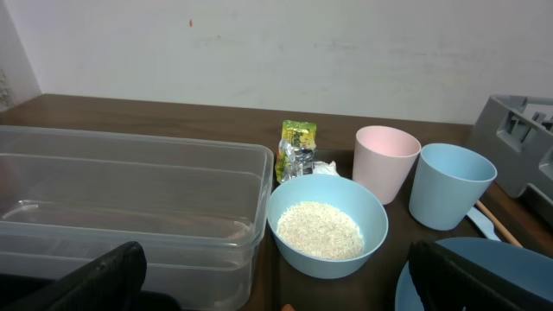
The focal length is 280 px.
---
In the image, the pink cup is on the right.
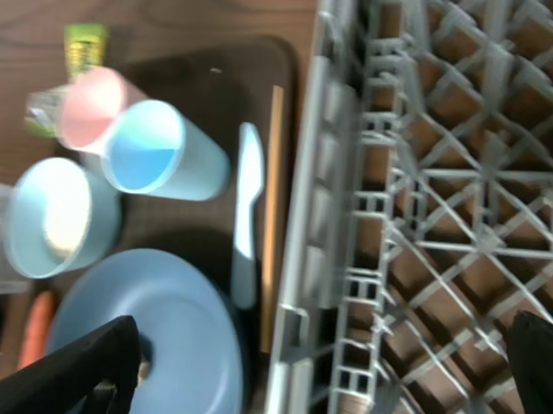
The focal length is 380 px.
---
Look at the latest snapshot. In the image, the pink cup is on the left.
